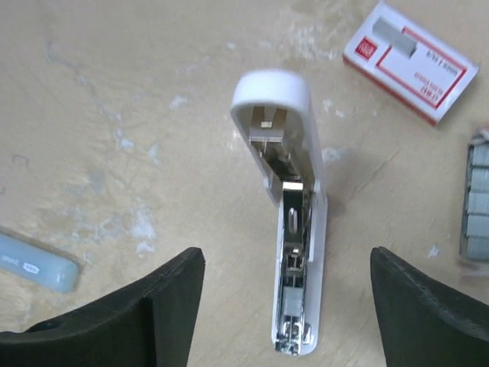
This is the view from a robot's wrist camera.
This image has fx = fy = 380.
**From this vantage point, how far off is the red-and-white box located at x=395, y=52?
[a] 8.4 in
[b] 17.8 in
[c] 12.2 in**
[a]

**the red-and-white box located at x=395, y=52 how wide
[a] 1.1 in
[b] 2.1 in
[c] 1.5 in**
[c]

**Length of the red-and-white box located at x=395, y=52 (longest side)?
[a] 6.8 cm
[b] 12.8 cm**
[a]

